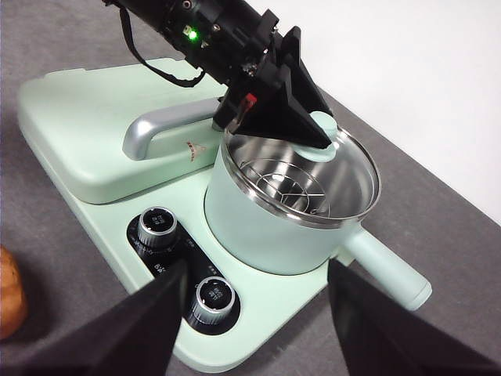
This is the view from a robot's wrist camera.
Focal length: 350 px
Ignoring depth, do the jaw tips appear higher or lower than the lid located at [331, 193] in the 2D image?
lower
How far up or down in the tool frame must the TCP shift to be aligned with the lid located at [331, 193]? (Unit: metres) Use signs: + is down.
0.071
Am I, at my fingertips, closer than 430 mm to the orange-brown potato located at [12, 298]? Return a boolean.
true
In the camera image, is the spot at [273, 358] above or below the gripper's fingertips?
below
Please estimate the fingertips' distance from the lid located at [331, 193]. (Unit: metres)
0.266
